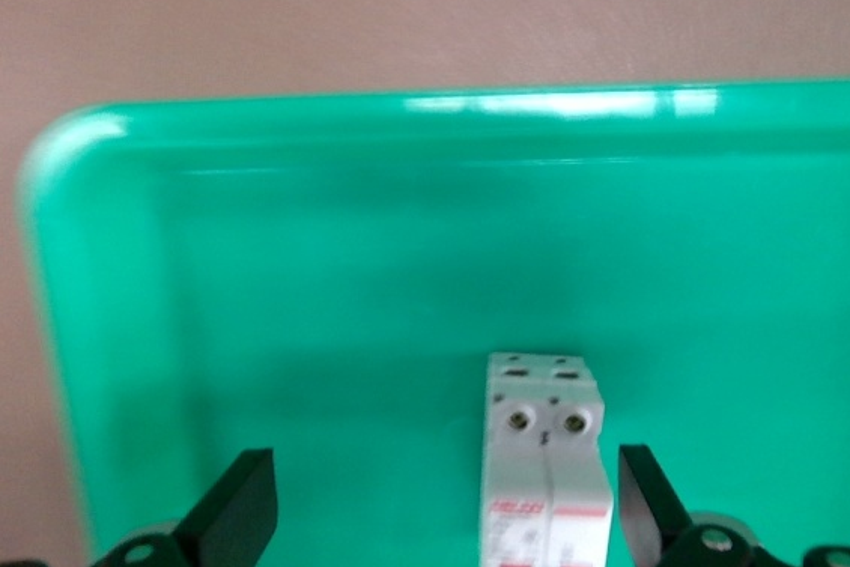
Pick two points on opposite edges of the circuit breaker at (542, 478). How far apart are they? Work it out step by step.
True size ≈ 3.7 cm
Endpoints: (482, 477), (607, 480)
Apparent size = sqrt((607 - 482)^2 + (480 - 477)^2) = 125 px
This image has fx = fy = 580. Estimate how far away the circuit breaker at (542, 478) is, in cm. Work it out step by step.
Distance = focal length * true size / apparent size = 580 * 3.7 / 125 = 17.2 cm
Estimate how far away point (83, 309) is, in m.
0.20
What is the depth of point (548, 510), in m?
0.17
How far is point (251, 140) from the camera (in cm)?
18.5
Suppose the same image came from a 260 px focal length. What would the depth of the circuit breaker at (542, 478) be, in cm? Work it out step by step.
Distance = focal length * true size / apparent size = 260 * 3.7 / 125 = 7.7 cm
